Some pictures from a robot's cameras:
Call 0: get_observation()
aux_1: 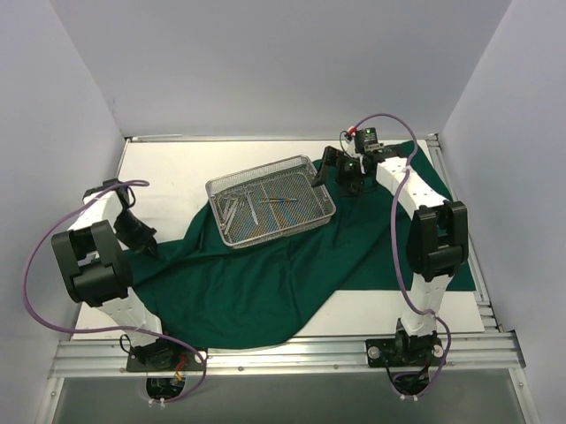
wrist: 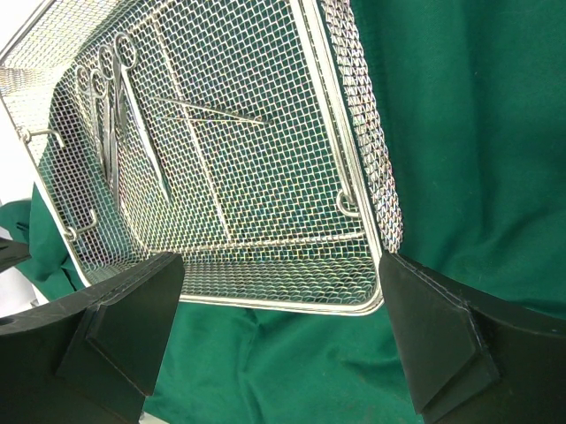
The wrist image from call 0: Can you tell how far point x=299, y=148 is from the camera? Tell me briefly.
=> Approximately 25.3 centimeters.
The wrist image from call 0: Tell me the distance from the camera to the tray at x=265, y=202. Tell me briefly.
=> That's 28.8 centimeters.
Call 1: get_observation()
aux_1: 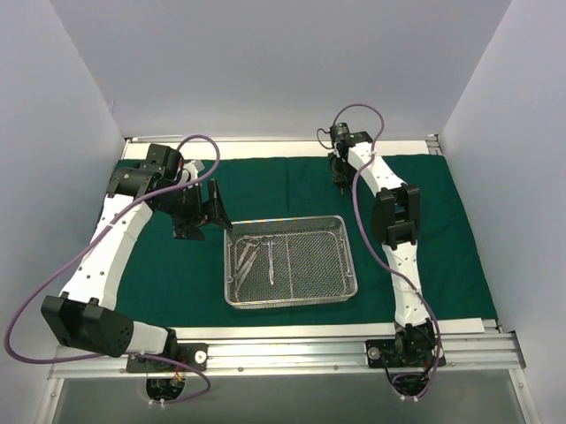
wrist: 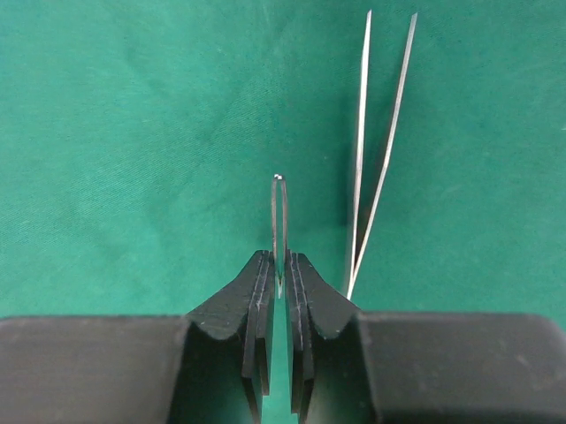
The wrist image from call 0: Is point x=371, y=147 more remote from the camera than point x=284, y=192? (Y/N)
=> N
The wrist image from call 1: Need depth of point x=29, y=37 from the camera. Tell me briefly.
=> Maybe 11.9 centimeters.
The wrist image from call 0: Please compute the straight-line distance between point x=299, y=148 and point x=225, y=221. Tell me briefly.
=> About 11.1 centimeters, straight-line.
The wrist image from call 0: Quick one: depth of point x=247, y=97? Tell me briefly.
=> I'd estimate 26.5 centimeters.
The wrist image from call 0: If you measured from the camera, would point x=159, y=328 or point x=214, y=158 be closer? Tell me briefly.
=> Point x=159, y=328 is nearer the lens.
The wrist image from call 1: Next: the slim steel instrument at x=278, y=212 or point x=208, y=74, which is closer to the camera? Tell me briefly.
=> Point x=208, y=74 is the nearer one.
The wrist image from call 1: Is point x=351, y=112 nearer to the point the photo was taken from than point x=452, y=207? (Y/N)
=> Y
